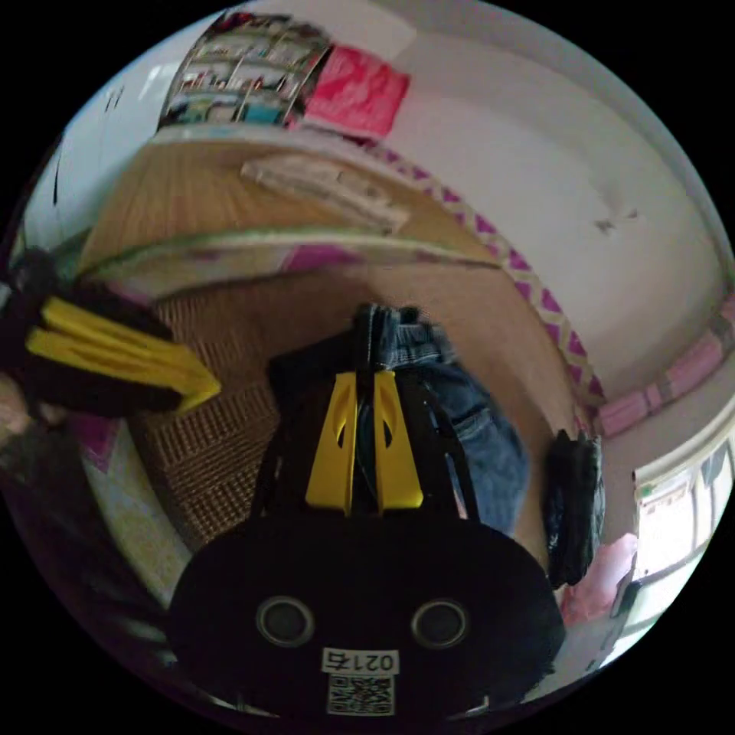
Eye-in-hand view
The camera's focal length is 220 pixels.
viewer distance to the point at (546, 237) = 1.097 meters
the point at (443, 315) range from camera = 0.484 meters
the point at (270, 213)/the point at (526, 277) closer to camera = the point at (270, 213)
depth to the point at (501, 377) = 0.505 meters
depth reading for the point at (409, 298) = 0.443 meters
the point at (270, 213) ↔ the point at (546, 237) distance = 1.811 meters
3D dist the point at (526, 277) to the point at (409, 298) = 1.521 meters
